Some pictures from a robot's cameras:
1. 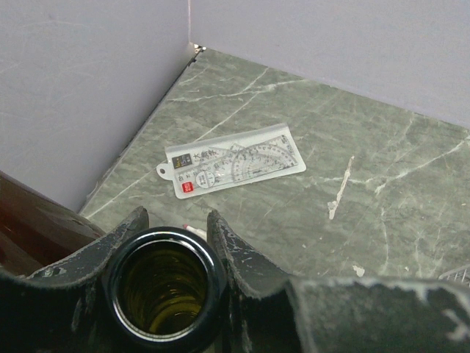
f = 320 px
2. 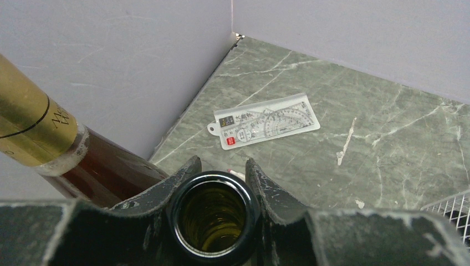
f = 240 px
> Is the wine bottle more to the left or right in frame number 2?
left
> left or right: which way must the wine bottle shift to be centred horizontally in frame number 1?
right
